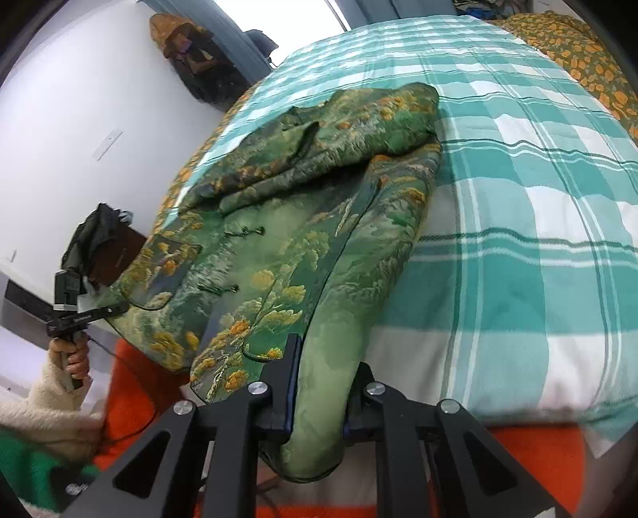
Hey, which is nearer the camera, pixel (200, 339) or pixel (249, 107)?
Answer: pixel (200, 339)
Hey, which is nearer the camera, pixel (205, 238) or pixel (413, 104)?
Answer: pixel (413, 104)
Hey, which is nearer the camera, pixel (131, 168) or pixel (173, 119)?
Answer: pixel (131, 168)
